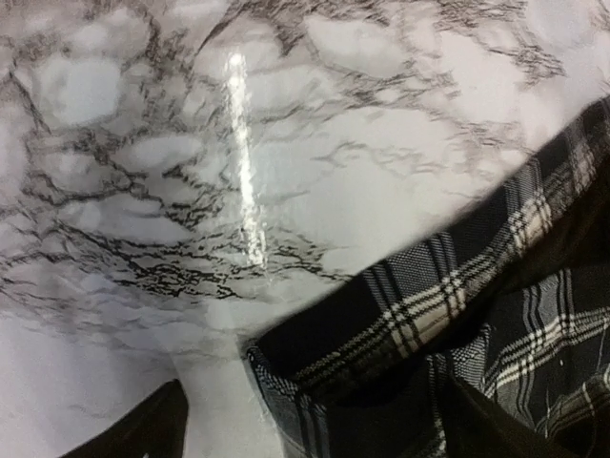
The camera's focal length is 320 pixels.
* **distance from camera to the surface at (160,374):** 3.7 inches
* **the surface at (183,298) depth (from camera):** 3.6 inches
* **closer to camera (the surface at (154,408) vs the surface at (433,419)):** the surface at (154,408)
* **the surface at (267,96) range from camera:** 3.6 inches
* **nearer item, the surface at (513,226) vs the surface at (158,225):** the surface at (158,225)
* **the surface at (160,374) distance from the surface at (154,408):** 0.8 inches
